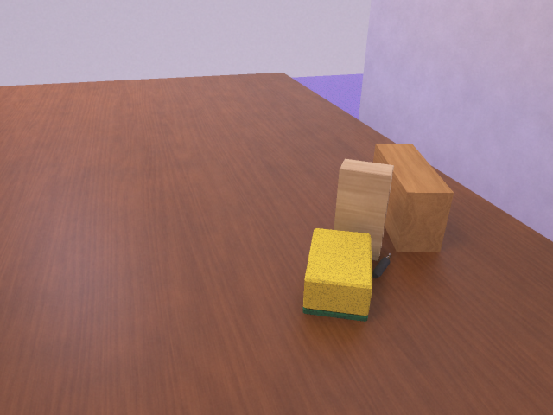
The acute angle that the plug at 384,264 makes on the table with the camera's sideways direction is 58 deg.
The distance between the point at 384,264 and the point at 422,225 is 6.6 centimetres.
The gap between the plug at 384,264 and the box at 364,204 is 0.4 centimetres.
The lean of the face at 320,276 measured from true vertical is 88 deg.
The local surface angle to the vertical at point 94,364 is 90 deg.
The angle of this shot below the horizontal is 28 deg.
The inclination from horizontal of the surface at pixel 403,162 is 0 deg.
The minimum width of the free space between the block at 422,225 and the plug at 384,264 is 1.7 centimetres.
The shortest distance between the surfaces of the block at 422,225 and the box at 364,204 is 1.6 centimetres.
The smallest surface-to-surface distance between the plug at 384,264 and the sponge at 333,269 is 0.5 centimetres.
